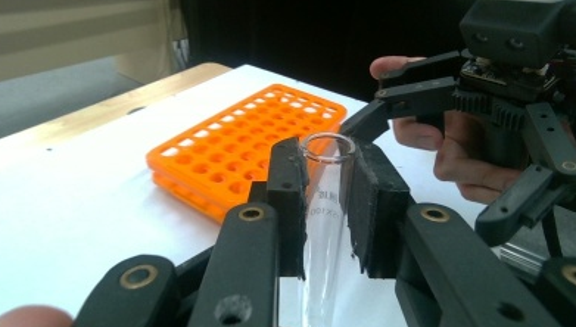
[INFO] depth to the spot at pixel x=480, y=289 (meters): 0.052
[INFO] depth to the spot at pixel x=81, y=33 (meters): 1.431
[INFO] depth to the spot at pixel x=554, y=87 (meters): 0.164
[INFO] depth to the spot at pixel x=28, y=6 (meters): 1.238
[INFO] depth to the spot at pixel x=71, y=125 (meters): 0.470
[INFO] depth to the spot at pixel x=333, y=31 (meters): 1.154
